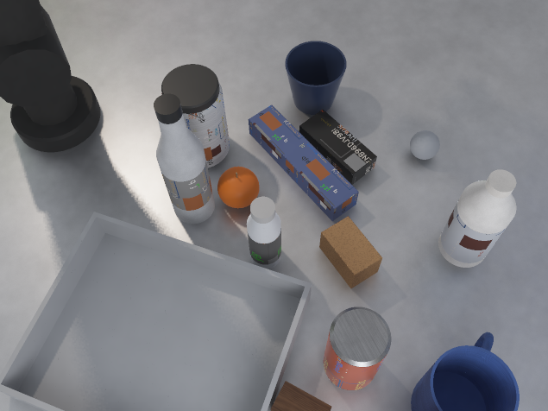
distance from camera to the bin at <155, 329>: 75.8 cm.
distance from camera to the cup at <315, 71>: 93.6 cm.
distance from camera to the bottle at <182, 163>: 70.9 cm.
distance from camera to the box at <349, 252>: 75.9 cm.
